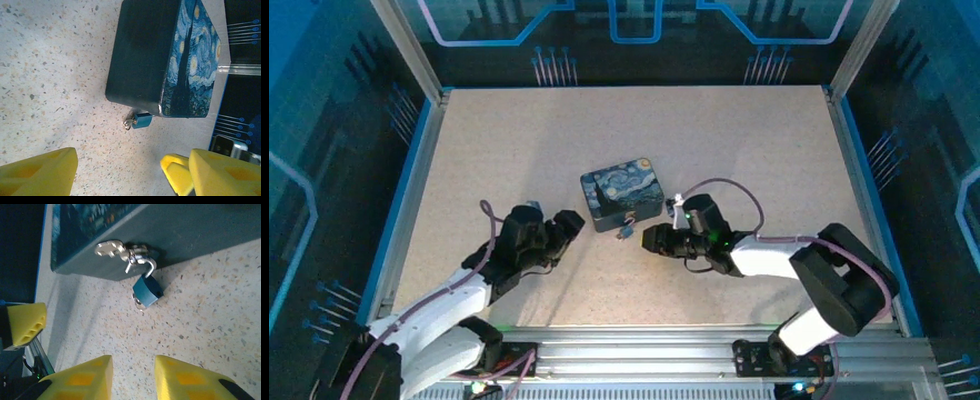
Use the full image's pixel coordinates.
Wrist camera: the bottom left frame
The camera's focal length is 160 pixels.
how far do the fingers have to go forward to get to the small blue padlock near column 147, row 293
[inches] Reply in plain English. The approach-axis offset between the TCP and the small blue padlock near column 147, row 293 is 2.2in.
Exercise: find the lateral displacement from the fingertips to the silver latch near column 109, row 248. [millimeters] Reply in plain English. Lining my fingers up with the silver latch near column 109, row 248 takes a sideways move of 14mm to the left.
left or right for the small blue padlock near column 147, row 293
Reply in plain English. Relative to my fingers, the small blue padlock near column 147, row 293 is on my right.
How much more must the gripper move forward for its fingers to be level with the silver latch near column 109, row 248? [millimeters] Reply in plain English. In the gripper's forward direction, the gap from the tips to the silver latch near column 109, row 248 measures 31mm.
